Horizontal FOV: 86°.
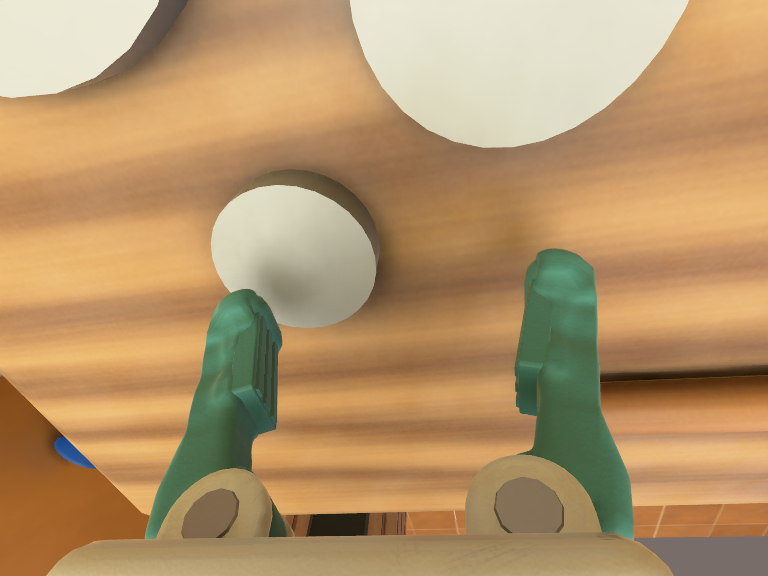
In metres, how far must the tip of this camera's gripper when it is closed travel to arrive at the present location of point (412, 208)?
0.04

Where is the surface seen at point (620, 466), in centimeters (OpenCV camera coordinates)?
(3.6, 2.7, 6.3)

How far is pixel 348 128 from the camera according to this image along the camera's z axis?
0.13 m

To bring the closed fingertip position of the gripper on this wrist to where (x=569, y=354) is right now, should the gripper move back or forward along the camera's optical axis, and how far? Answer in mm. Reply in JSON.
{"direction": "back", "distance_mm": 41}

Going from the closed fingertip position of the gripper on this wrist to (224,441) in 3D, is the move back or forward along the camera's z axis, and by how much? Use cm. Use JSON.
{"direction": "back", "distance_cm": 4.0}

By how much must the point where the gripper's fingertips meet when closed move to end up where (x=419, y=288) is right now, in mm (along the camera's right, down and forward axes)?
(10, -3, 36)

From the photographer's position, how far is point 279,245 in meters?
0.14

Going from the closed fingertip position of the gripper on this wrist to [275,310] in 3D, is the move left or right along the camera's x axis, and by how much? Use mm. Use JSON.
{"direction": "left", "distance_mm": 43}

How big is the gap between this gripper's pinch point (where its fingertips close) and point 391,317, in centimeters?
4.6

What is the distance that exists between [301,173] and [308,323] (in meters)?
0.06

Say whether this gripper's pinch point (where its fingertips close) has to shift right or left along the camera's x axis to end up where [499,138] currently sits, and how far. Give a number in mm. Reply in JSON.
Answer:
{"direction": "right", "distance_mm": 28}

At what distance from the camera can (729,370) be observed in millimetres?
170

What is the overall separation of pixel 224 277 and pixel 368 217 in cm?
5.5

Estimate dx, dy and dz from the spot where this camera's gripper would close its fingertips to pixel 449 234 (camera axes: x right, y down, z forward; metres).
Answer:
(0.020, -0.022, 0.022)

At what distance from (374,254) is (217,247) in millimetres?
53

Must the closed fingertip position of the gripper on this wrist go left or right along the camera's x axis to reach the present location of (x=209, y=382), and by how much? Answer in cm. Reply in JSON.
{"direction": "left", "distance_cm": 4.5}

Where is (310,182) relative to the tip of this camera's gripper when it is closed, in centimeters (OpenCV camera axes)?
(-2.6, -3.6, 0.6)

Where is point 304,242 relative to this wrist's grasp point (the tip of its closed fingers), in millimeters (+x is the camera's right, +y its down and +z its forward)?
(-29, -18, 12)

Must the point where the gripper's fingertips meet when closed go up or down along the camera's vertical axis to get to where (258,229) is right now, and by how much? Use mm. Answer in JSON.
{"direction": "up", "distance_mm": 22}

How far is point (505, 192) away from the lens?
0.441 ft
